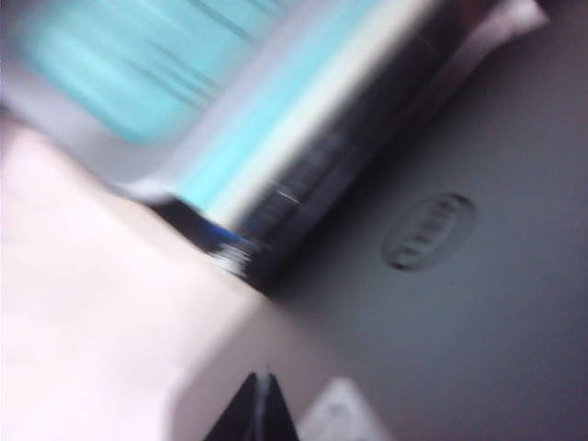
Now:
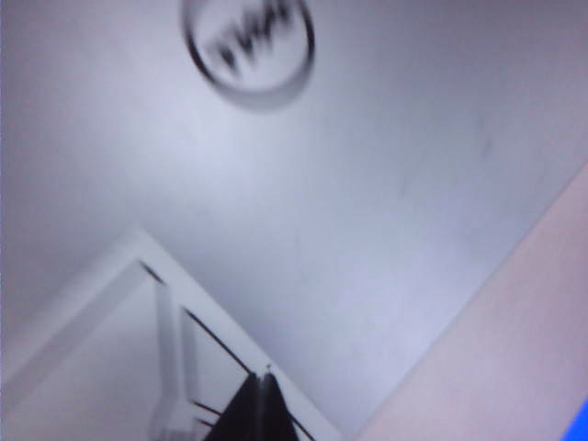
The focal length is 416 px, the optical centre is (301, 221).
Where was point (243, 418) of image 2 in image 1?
on the gripper
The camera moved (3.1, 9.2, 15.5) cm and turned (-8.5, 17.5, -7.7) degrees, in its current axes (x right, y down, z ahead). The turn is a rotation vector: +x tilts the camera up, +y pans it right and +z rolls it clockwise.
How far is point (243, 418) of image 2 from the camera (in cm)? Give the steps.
In image 1: it moves with the camera, so can't triangulate
Estimated depth ~ 8.1 cm
